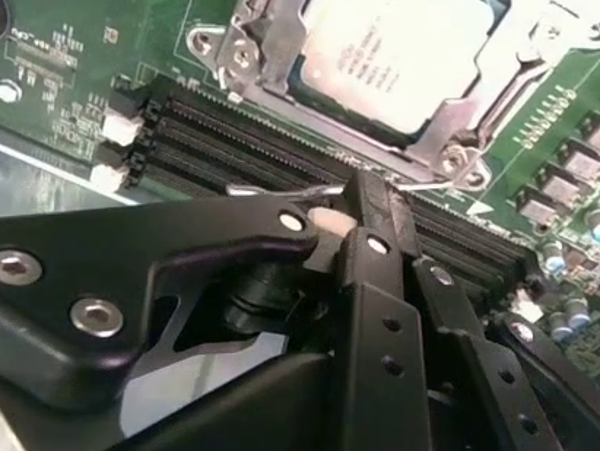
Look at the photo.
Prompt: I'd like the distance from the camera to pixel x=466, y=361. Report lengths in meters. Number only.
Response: 0.09

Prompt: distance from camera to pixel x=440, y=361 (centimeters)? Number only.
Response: 10

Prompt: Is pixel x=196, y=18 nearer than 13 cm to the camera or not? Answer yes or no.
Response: No

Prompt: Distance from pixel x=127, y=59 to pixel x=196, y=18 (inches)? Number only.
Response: 1

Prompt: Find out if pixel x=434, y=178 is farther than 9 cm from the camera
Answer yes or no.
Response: Yes

